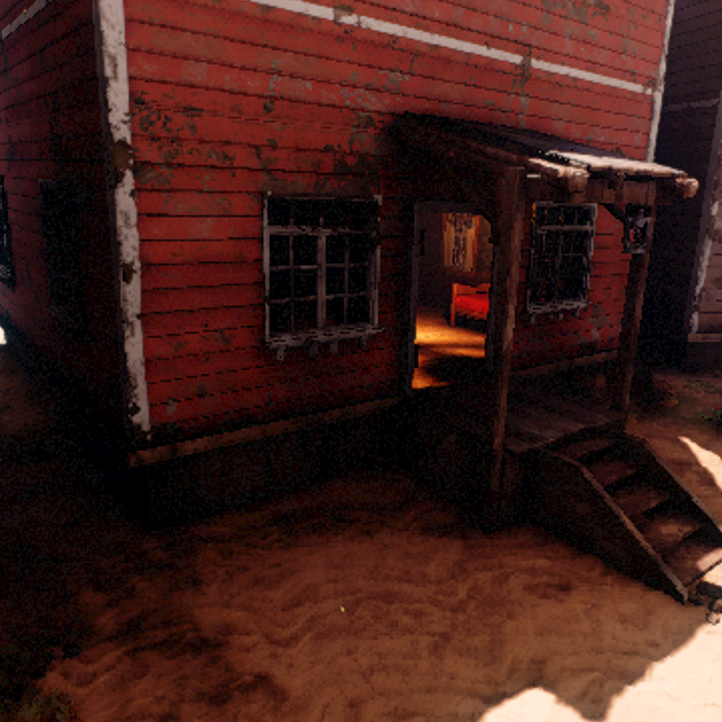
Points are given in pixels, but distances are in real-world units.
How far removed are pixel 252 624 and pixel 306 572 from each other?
32.0 inches

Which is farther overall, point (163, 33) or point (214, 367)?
point (214, 367)

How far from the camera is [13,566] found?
19.3 feet

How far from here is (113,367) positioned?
6.28 metres

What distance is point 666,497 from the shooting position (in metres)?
6.52

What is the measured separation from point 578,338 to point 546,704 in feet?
21.3

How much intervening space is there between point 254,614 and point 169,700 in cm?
100

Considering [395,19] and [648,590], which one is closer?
[648,590]

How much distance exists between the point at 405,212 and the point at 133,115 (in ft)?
9.86

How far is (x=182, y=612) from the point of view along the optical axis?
5325 millimetres

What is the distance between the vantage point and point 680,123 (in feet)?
37.3

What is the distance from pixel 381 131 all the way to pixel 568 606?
502cm

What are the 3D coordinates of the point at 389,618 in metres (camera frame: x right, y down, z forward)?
(0.25, 2.10, 5.22)

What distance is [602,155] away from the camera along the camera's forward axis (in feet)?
21.1

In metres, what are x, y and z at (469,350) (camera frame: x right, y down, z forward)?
(1.78, -0.15, 10.20)

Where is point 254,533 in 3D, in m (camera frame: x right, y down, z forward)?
(-1.03, 1.73, 6.51)

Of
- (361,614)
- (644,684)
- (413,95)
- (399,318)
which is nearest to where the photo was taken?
(644,684)

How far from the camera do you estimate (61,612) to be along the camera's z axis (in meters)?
5.33

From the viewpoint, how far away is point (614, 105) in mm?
9016

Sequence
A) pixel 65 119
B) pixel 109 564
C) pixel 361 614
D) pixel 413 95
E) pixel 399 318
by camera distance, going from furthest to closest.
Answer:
pixel 399 318 → pixel 413 95 → pixel 65 119 → pixel 109 564 → pixel 361 614

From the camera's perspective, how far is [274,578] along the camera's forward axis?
5.81m

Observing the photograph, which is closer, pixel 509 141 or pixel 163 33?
pixel 163 33

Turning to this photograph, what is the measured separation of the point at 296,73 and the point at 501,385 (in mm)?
3538
